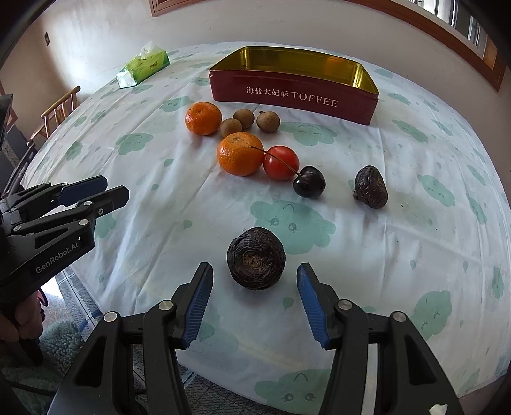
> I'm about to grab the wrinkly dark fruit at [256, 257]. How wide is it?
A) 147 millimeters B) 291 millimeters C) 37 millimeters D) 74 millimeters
C)
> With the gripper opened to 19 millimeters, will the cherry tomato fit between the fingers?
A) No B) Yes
A)
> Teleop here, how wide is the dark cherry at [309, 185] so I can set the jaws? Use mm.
24 millimeters.
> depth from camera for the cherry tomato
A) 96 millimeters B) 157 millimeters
B)
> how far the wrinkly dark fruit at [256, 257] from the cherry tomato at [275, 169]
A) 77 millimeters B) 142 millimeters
A)
